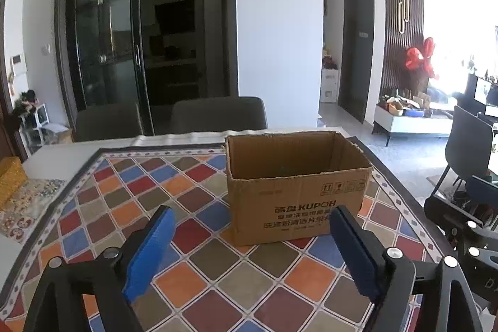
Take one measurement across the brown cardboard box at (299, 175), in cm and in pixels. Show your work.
Physical size ≈ 20.1 cm
Opposite edges: (296, 132), (304, 237)
Size in the image = √((304 - 296)² + (237 - 132)²) = 105 px
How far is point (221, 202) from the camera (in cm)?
47.1
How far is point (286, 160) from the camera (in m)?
0.45
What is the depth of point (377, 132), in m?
2.51
